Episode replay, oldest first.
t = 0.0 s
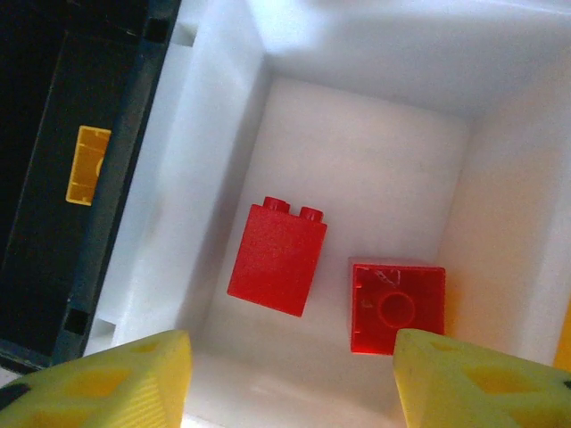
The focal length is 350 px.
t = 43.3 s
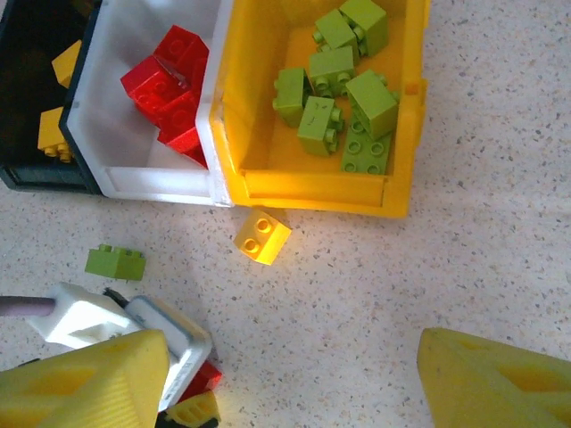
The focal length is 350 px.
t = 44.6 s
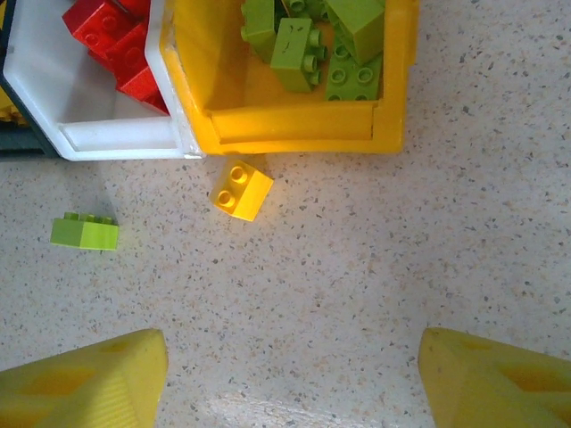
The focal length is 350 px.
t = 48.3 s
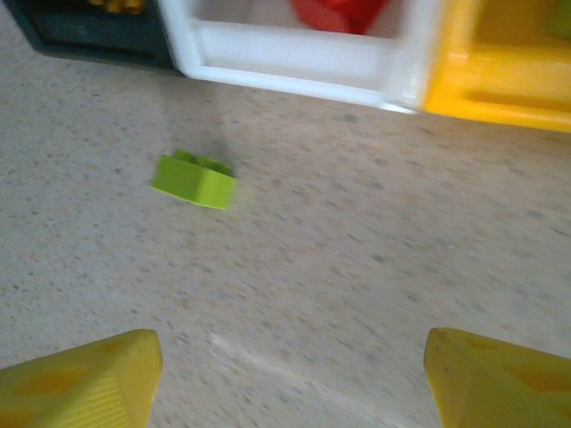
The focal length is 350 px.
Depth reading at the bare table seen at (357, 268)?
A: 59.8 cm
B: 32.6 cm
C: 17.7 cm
C
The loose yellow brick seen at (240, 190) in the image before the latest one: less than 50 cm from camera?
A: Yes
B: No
A
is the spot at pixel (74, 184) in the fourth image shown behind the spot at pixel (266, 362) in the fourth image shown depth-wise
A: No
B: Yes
B
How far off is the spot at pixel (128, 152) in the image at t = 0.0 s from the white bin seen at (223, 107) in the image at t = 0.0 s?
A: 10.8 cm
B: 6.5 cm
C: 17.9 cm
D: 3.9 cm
D
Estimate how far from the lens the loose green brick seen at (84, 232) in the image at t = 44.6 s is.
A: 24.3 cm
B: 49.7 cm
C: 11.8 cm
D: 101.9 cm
A
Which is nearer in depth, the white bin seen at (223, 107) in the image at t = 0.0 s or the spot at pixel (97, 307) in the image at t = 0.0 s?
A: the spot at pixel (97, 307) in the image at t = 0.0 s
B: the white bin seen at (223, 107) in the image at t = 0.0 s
A
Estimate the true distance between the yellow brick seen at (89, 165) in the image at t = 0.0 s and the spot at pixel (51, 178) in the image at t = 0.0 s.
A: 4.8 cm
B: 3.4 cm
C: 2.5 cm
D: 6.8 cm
D
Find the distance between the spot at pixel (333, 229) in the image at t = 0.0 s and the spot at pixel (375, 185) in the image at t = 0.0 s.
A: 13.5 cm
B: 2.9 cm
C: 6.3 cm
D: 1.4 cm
B
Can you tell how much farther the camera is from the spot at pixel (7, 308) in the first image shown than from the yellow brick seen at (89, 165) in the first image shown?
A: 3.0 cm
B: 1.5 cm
A
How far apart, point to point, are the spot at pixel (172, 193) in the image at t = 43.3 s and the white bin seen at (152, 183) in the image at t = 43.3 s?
1.8 cm.
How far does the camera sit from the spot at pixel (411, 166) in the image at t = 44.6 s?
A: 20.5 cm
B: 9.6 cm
A
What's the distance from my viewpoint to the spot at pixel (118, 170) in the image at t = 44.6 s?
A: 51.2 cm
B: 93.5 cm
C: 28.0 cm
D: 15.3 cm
C
